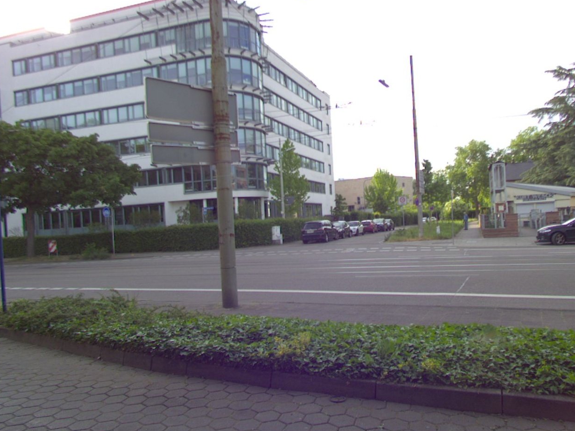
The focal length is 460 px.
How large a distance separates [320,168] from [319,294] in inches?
2307

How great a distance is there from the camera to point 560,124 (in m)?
70.3

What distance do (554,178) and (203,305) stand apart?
247ft

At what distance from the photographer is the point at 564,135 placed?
223 ft

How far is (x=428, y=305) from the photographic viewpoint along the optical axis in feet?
29.6

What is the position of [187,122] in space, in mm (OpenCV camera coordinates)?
(-1941, -1773, 9318)

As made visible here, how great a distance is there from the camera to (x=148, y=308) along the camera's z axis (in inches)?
410

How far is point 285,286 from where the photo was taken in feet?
42.0

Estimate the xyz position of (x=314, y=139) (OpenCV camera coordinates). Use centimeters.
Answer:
(403, -1068, 6726)

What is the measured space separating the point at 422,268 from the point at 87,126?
136 ft

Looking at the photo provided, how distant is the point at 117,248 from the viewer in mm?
35584

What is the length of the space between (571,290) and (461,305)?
8.95ft

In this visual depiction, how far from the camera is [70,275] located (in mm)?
21307

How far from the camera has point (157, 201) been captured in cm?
4401

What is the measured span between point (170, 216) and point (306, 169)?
24.3 m

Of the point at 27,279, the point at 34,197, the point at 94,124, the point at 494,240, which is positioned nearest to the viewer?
the point at 27,279

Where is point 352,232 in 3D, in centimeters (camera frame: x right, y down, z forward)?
(618, 154, 4337)

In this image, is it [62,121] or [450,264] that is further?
[62,121]

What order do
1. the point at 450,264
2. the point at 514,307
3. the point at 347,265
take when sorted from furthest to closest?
the point at 347,265 → the point at 450,264 → the point at 514,307

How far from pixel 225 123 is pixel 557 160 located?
81.1 metres

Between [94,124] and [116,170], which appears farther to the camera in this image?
[94,124]

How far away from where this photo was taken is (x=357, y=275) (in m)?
14.2

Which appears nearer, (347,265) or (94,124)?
(347,265)
